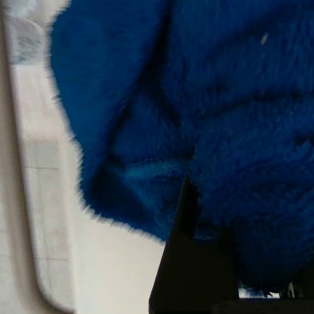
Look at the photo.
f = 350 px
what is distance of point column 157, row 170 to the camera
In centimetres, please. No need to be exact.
11 cm.
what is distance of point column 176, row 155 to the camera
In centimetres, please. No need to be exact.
11 cm.
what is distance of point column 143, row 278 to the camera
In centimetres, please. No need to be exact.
19 cm.
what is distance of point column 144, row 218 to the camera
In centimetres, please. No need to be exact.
13 cm.
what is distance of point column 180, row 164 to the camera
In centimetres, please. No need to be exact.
11 cm.
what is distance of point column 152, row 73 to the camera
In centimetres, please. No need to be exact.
11 cm.
